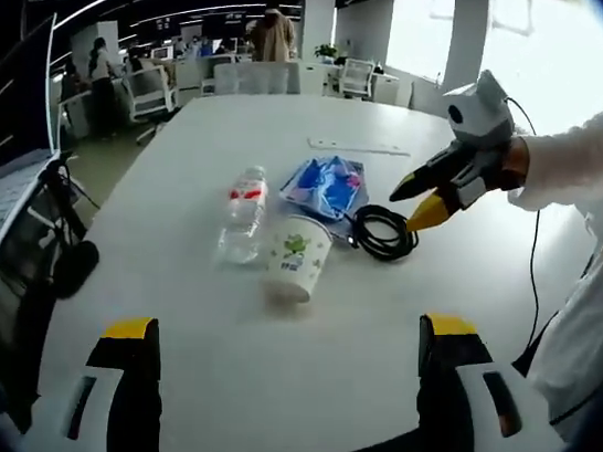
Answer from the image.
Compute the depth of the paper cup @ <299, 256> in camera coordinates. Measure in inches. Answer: 9.2
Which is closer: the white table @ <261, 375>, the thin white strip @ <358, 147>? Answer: white table
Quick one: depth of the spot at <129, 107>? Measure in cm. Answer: 176.2
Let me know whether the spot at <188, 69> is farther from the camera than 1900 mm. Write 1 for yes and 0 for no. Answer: 1
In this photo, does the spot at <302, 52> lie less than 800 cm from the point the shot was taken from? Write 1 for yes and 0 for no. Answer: 1
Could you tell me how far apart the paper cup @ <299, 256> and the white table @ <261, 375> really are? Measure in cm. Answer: 12.8
